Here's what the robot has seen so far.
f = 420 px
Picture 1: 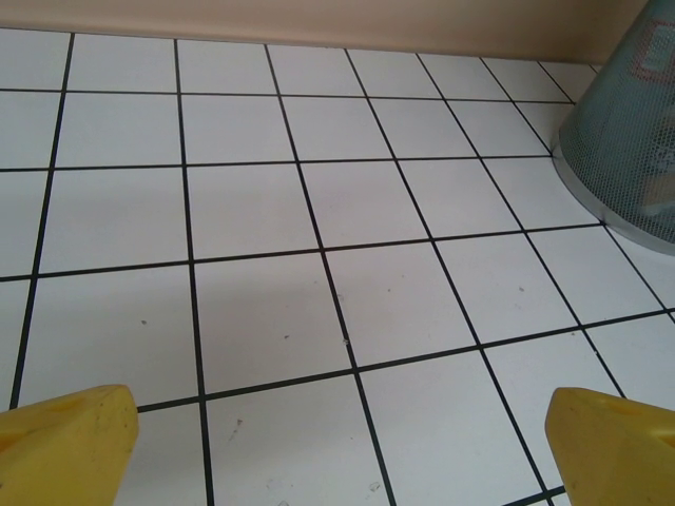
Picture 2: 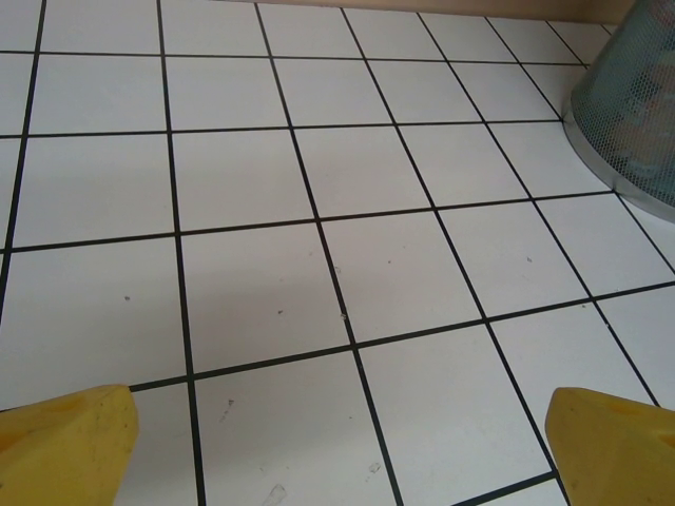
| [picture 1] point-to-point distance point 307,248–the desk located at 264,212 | 4.9 cm |
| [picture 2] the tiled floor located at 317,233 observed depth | 30.6 cm |
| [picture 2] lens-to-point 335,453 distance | 23.0 cm |
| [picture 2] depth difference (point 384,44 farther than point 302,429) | 22.6 cm |
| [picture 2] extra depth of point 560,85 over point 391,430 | 24.2 cm |
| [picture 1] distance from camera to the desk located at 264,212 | 34.4 cm |
